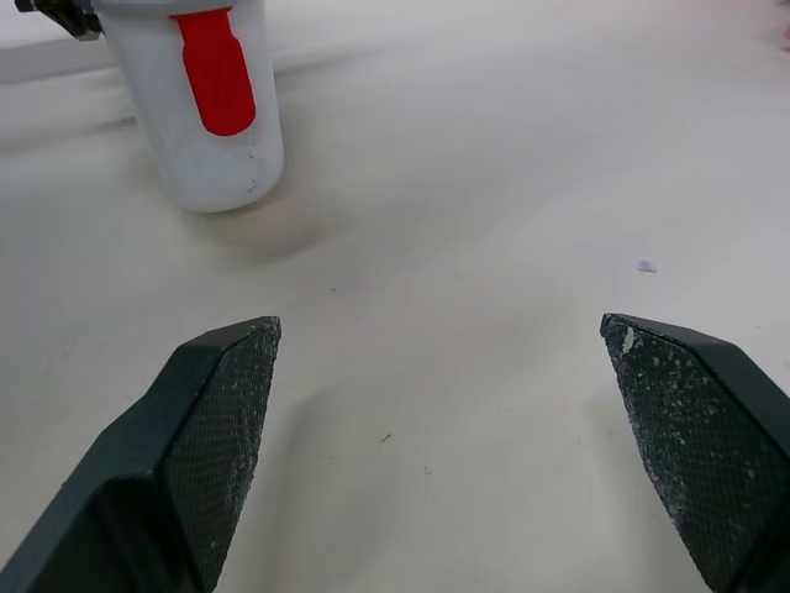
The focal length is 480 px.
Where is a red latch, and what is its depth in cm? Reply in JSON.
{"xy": [216, 68], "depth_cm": 15.2}
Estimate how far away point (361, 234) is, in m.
0.172
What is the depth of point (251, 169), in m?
0.180
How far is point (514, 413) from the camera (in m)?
0.121
